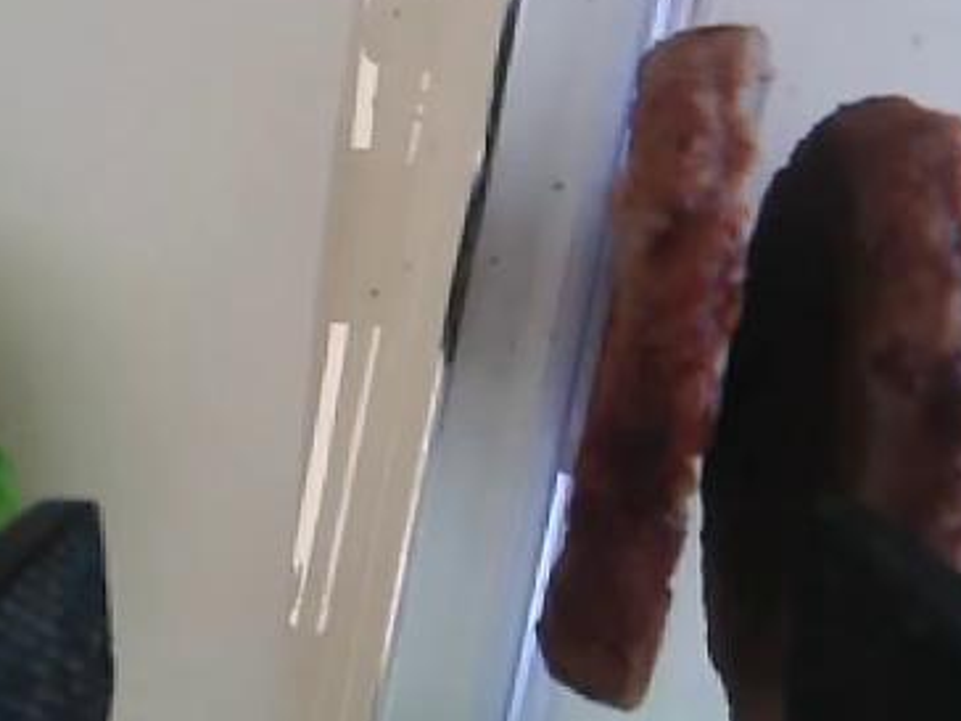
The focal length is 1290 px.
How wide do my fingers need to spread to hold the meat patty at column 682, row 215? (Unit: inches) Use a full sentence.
Measured across, the meat patty at column 682, row 215 comes to 0.5 inches.
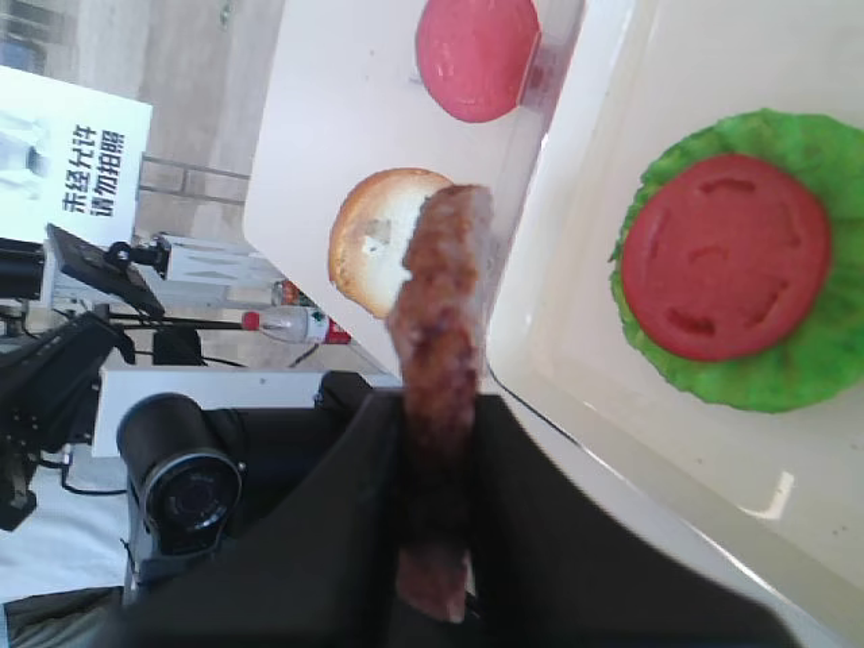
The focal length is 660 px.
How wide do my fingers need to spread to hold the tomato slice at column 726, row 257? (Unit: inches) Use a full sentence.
Measured across, the tomato slice at column 726, row 257 comes to 3.2 inches.
